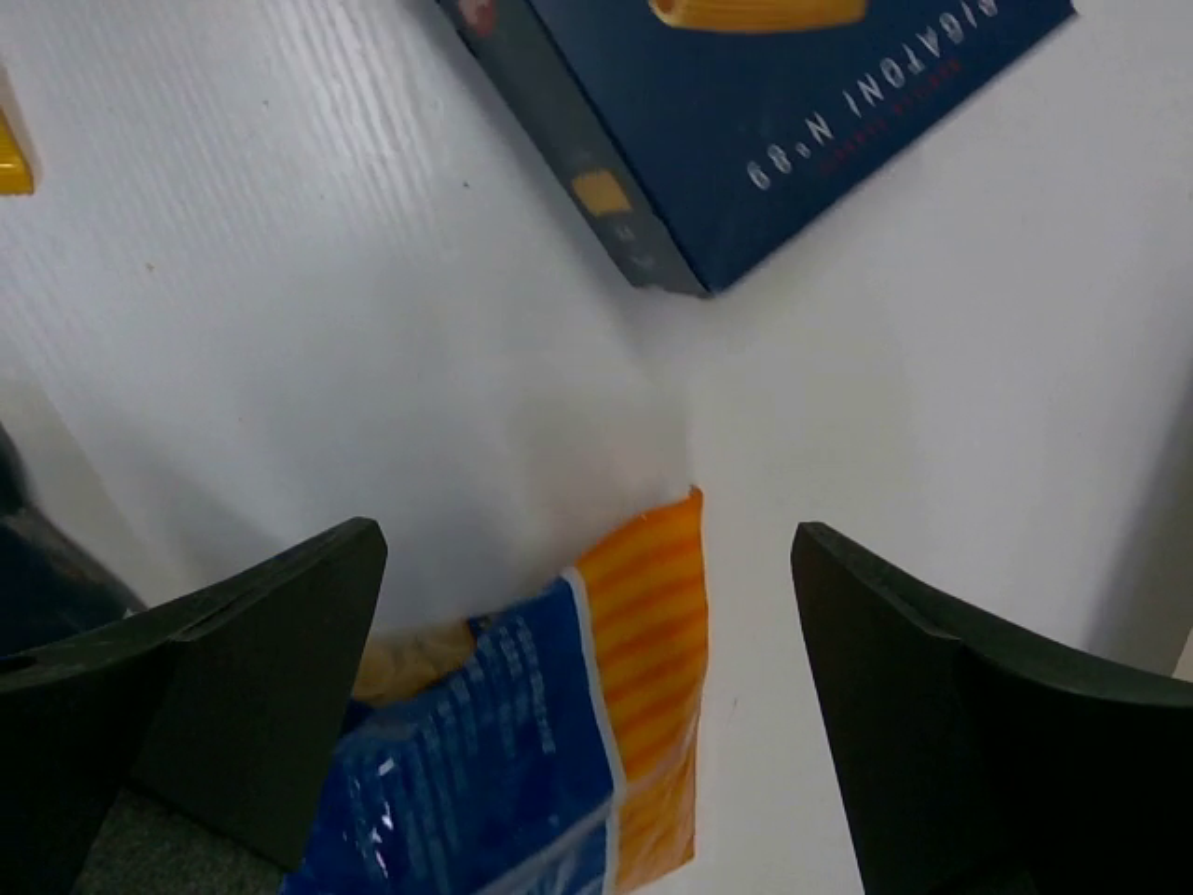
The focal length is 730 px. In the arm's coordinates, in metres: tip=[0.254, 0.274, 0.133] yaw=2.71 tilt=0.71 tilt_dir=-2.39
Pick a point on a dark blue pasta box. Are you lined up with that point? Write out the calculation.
Dark blue pasta box: pixel (701, 125)
Going straight down, the gripper lands at: (492, 425)
Gap right in the picture ≈ 0.043 m
Gap up in the picture ≈ 0.089 m
Picture right, in the arm's axes = (cos(yaw), sin(yaw)) = (cos(2.71), sin(2.71)) = (-0.908, 0.418)
Picture up, in the arm's axes = (-sin(yaw), cos(yaw)) = (-0.418, -0.908)
Move = gap right · picture right + gap up · picture up = 0.043 · (-0.908, 0.418) + 0.089 · (-0.418, -0.908) = (-0.076, -0.063) m
Goal = tip + move = (0.254, 0.274) + (-0.076, -0.063) = (0.178, 0.211) m
Distance to move = √((-0.076)² + (-0.063)²) = 0.099 m
Lined up (within 0.02 m)? 0.099 ≥ 0.02, so no
